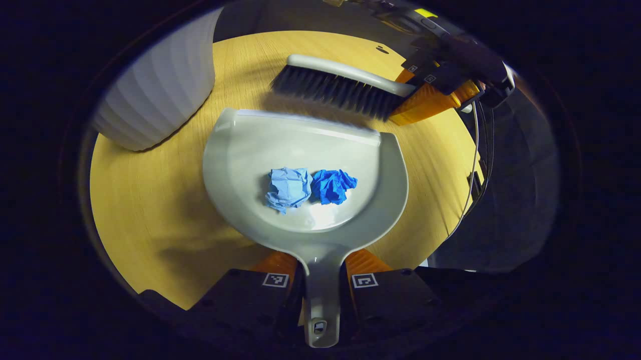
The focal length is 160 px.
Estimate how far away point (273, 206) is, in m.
0.137
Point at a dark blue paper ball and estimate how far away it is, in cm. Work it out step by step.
Pixel: (331, 186)
Endpoints: (311, 187), (355, 187)
Apparent size = 355 - 311 = 44 px
True size ≈ 4.2 cm
Depth = focal length · true size / apparent size = 160 · 4.2 / 44 = 15.3 cm
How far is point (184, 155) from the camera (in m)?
0.137
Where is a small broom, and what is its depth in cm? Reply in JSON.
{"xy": [340, 82], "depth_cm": 12.6}
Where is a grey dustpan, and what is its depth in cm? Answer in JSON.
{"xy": [250, 165], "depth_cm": 14.2}
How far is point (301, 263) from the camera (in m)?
0.096
